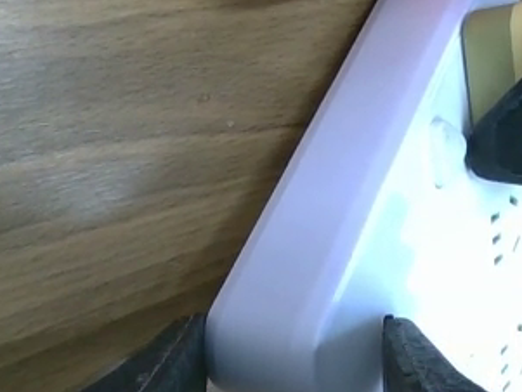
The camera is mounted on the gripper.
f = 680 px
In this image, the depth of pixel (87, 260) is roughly 6.0 in.
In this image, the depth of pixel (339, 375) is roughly 5.3 in.
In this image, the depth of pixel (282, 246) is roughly 5.7 in.
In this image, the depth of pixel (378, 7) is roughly 7.1 in.
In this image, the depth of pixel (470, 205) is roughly 6.9 in.
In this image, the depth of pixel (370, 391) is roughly 5.7 in.
